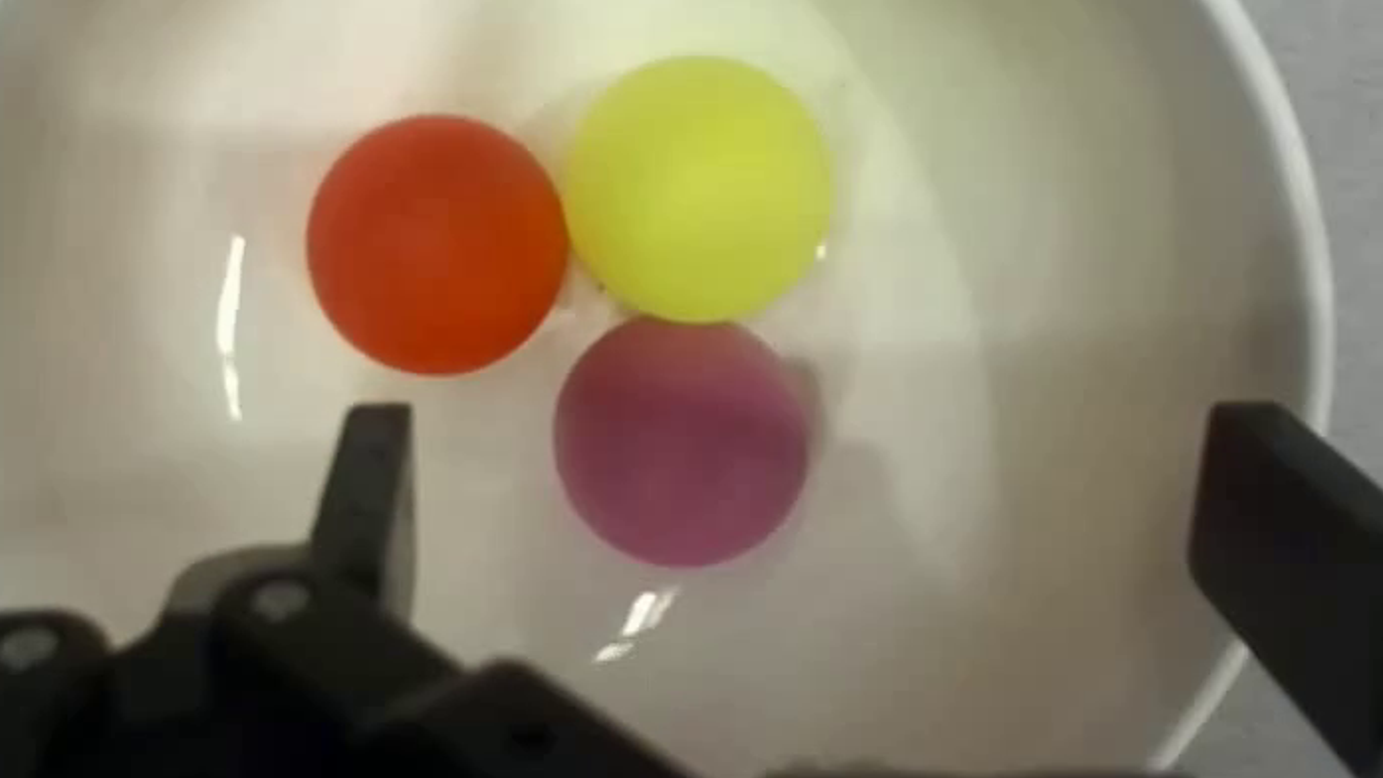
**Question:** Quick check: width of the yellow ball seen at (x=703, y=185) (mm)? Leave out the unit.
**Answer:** 39

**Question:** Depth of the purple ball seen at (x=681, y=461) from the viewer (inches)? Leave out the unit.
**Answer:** 8.2

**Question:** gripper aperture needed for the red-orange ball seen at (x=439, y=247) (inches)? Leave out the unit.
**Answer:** 1.5

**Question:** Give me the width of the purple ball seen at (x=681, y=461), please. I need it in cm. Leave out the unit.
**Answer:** 3.7

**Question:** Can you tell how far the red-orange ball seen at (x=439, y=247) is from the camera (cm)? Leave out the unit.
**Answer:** 20.4

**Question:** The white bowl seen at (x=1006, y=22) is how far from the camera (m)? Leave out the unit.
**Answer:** 0.193

